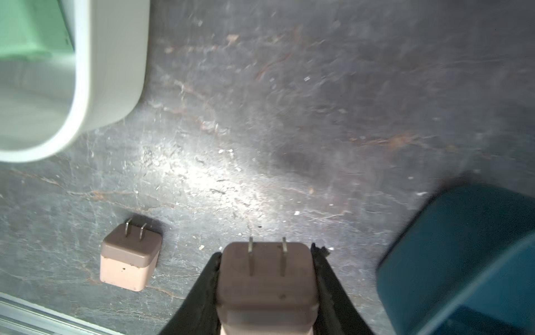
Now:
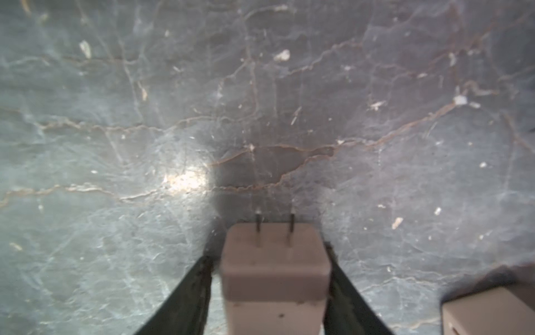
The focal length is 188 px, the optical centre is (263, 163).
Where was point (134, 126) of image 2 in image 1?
[84, 164]
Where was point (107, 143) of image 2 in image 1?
[68, 166]
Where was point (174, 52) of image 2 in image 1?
[110, 145]
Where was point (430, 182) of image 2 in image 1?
[217, 234]
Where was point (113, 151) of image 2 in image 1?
[70, 171]
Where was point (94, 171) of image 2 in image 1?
[57, 175]
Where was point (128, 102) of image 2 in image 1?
[84, 155]
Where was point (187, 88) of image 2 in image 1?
[113, 159]
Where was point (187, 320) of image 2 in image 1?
on the gripper
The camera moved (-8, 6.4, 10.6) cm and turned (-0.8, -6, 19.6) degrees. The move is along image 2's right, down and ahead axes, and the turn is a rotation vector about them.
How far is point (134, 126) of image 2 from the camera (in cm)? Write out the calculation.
Match in image 1: (84, 164)
Lens distortion: small
Corrected for the turn = (84, 164) rotated by (0.8, 6, -19.6) degrees = (127, 213)
Disparity in y = 213 - 126 = 87 px
Pixels from centre = 213 - 163 = 50 px
Depth = (focal length * move down - pixels from centre * move ahead) / disparity = (188 * 6.4 - 50 * 10.6) / 87 = (1203.2 - 530) / 87 = 673.2 / 87 = 7.7 cm
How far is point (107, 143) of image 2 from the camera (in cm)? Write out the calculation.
Match in image 1: (68, 166)
Lens distortion: small
Corrected for the turn = (68, 166) rotated by (0.8, 6, -19.6) degrees = (115, 219)
Disparity in y = 219 - 143 = 76 px
Pixels from centre = 219 - 163 = 56 px
Depth = (focal length * move down - pixels from centre * move ahead) / disparity = (188 * 6.4 - 56 * 10.6) / 76 = (1203.2 - 593.6) / 76 = 609.6 / 76 = 8.0 cm
